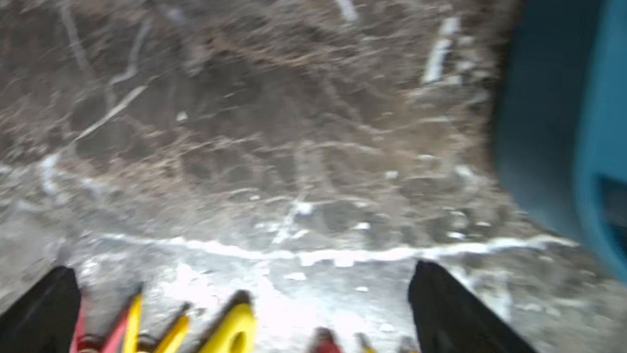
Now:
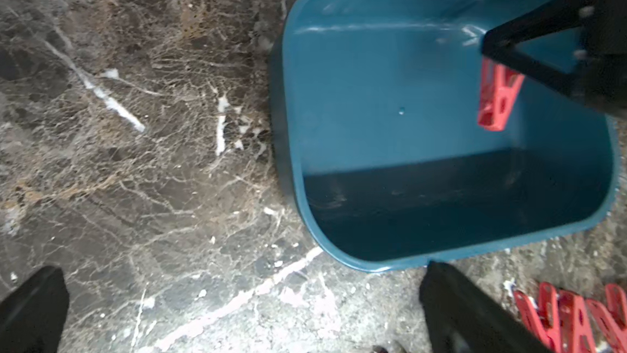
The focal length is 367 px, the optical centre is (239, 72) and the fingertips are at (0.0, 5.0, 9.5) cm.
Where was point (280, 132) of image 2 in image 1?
[537, 89]
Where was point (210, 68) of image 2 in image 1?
out of view
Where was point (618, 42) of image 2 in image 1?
out of view
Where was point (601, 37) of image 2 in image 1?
out of view
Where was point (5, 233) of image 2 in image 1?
[185, 69]
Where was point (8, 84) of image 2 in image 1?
out of view
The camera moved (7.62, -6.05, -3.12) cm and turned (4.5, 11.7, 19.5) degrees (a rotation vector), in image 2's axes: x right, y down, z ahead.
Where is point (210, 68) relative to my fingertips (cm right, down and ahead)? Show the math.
In image 1: out of view, so can't triangulate
Depth by eye ≈ 26.6 cm
Right of the camera = (x - centre x) · depth / focal length = (210 - 239) · 26.6 / 367 = -2.1 cm
Down from the camera = (y - centre y) · depth / focal length = (68 - 72) · 26.6 / 367 = -0.3 cm
From the fingertips = (right, down, depth) - fingertips = (-2.1, -0.3, 26.6) - (0.0, 5.0, 9.5) = (-2.1, -5.3, 17.1) cm
Between the fingers? no
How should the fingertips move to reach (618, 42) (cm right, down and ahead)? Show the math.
In image 1: out of view, so can't triangulate
Depth by eye ≈ 15.6 cm
Right of the camera = (x - centre x) · depth / focal length = (618 - 239) · 15.6 / 367 = 16.1 cm
Down from the camera = (y - centre y) · depth / focal length = (42 - 72) · 15.6 / 367 = -1.3 cm
From the fingertips = (right, down, depth) - fingertips = (16.1, -1.3, 15.6) - (0.0, 5.0, 9.5) = (16.1, -6.3, 6.1) cm
Between the fingers? no
